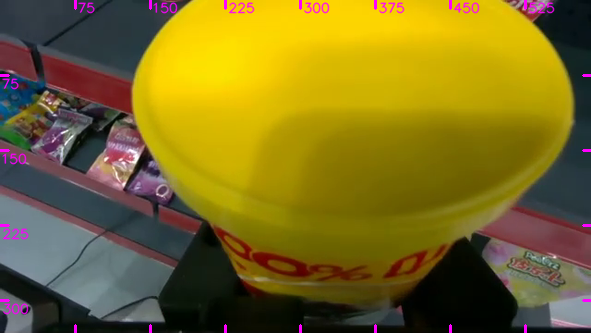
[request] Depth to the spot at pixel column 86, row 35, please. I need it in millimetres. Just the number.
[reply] 387
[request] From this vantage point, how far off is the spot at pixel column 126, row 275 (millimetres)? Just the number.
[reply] 1101
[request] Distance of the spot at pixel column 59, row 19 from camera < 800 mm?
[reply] Yes
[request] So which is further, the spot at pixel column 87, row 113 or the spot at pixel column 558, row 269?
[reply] spot at pixel column 87, row 113
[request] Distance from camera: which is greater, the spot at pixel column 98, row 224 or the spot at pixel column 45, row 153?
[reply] spot at pixel column 98, row 224
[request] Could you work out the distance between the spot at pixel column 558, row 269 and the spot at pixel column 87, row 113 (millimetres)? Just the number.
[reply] 1124
